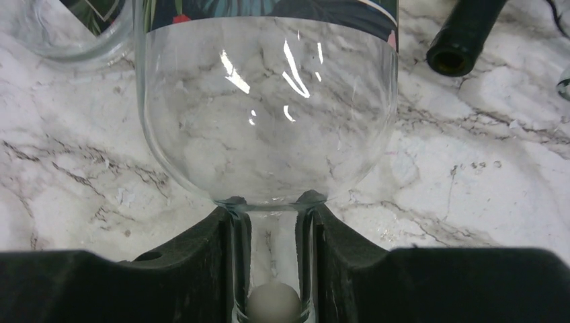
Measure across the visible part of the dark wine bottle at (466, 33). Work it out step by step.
Physical size ≈ 2.7 cm
Edges: (445, 22), (484, 42)
Apparent size = √((484 - 445)² + (42 - 22)²) = 44 px
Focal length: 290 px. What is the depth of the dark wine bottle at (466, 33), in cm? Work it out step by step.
Depth = focal length × physical size / apparent size = 290 × 2.7 / 44 = 17.8 cm
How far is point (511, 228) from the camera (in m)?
0.214
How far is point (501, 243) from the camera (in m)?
0.212
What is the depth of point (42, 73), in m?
0.226
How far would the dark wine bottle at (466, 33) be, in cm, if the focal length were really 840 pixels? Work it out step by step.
Depth = focal length × physical size / apparent size = 840 × 2.7 / 44 = 51.5 cm
